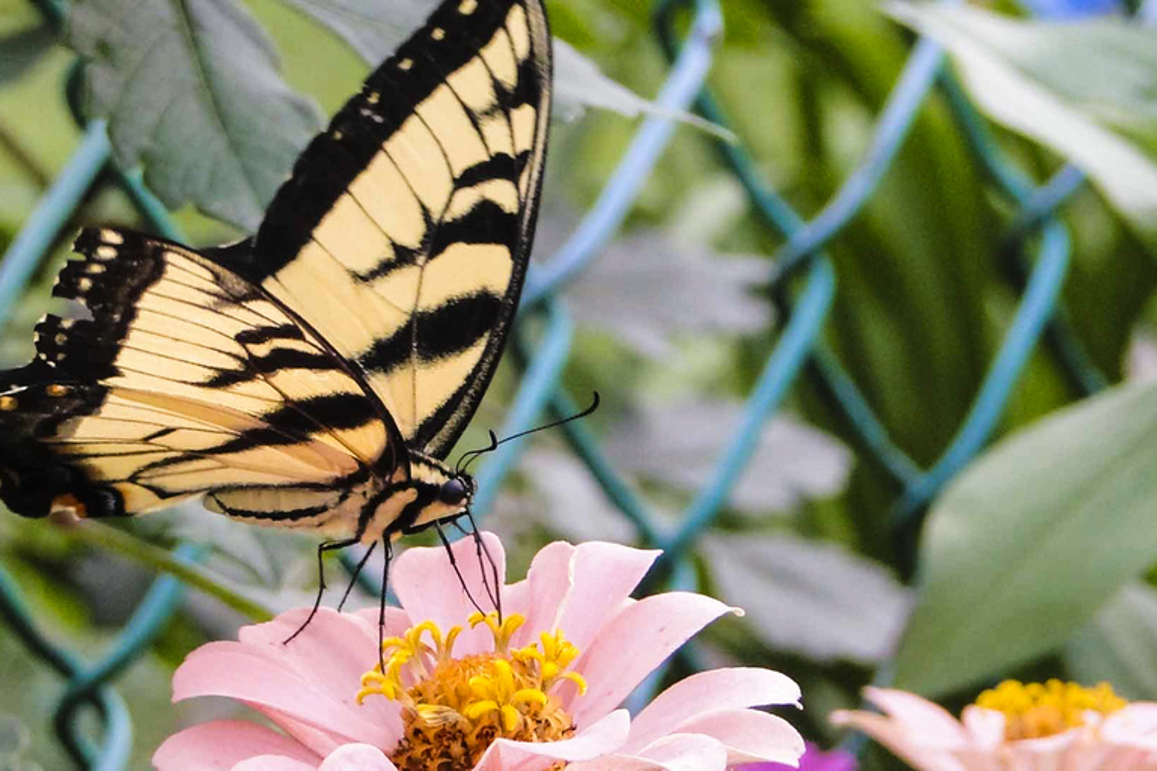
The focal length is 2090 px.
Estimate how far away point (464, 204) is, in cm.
23.8
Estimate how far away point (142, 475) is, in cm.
23.7
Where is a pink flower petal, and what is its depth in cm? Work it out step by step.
Position in the image: (276, 690)
Edges: (186, 660), (396, 735)
Size in the image = sqrt((396 - 186)^2 + (735 - 660)^2) = 223 px
Actual size: about 2.2 cm
Distance from the camera = focal length * actual size / size in the image = 2090 * 2.2 / 223 = 20.6 cm
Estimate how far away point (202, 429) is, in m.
0.243
